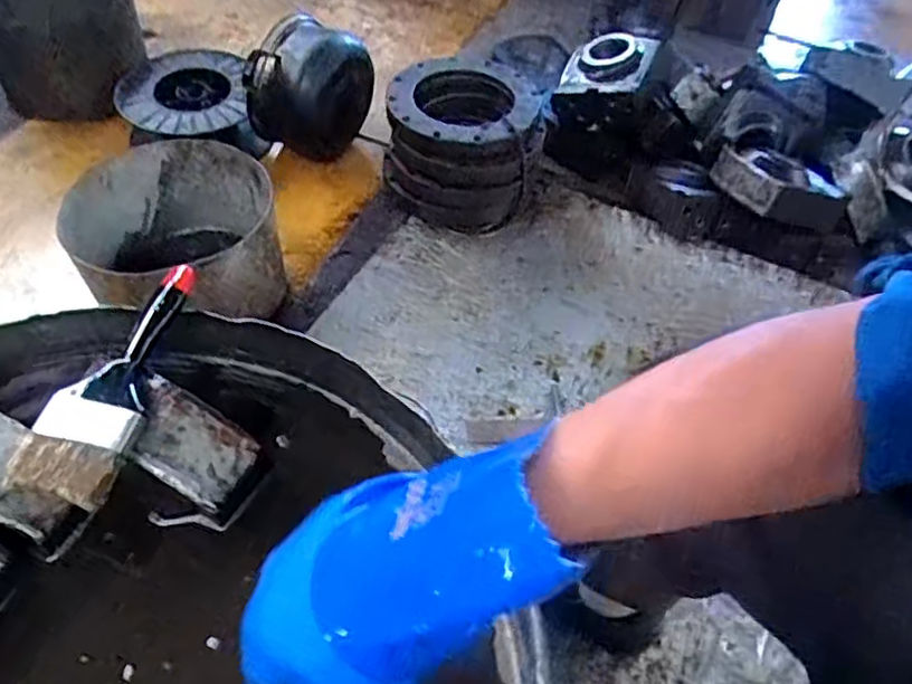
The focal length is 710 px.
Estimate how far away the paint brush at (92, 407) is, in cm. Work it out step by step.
Edges: (184, 264), (59, 501)
Real span across the line of sight ≈ 19.7 cm
Apparent span = √((184 − 59)² + (501 − 264)²) = 268 px
Depth = focal length × real span ÷ apparent span = 710 × 19.7 ÷ 268 = 52.2 cm
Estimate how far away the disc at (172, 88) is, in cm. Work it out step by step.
Edges: (113, 95), (246, 91)
Real span across the line of sight ≈ 24.1 cm
Apparent span = √((246 − 113)² + (95 − 91)²) = 133 px
Depth = focal length × real span ÷ apparent span = 710 × 24.1 ÷ 133 = 128.7 cm
